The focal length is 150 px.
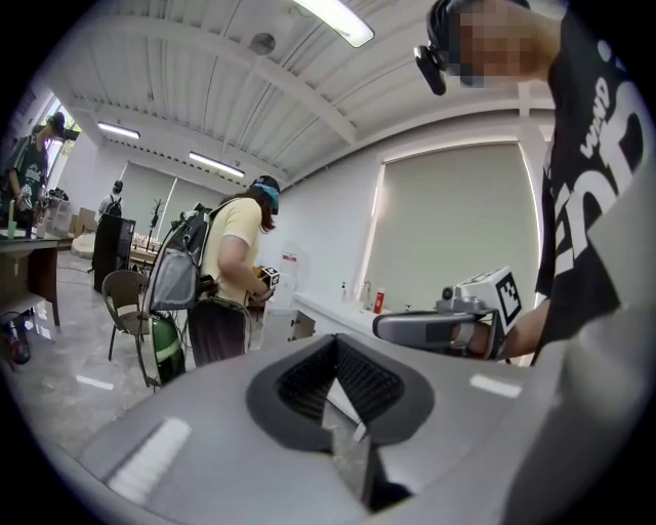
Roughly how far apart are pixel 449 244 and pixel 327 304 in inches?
44.35

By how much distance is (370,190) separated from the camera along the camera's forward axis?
64.86 inches

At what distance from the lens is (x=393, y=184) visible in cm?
160.0

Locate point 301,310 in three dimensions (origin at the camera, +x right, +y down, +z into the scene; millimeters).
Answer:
(-235, 401, 1253)

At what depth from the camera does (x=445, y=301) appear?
179 mm

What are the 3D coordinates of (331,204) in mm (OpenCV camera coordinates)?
(25, -822, 2094)

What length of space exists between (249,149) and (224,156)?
0.560 m

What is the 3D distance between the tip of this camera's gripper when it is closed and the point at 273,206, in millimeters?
838

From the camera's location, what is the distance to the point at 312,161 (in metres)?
2.487

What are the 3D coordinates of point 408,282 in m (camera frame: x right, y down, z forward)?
(0.708, 0.179, 1.293)

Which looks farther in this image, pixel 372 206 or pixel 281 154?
pixel 281 154

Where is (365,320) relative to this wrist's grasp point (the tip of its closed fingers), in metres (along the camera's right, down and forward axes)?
(0.219, 0.316, 0.826)

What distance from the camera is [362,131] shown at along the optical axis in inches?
63.44

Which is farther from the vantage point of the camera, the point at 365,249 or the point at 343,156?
the point at 343,156

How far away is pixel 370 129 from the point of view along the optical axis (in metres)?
1.525

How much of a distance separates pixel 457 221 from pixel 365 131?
1546mm

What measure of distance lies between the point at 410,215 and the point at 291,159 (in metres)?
2.372

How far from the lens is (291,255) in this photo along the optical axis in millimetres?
2172

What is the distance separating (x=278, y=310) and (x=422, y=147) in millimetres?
2183

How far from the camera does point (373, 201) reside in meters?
1.653

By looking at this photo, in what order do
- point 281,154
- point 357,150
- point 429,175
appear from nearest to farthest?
1. point 429,175
2. point 357,150
3. point 281,154

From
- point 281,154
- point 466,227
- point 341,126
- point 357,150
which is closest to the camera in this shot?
point 466,227

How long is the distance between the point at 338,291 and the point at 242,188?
408.8cm

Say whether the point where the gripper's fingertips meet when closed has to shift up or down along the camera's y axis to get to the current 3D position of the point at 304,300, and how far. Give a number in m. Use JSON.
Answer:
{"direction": "down", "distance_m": 0.257}

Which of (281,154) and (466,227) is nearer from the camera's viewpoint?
(466,227)

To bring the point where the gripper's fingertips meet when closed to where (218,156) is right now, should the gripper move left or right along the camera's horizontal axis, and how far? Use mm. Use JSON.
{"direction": "left", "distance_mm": 2220}

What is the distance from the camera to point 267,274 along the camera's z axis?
665mm
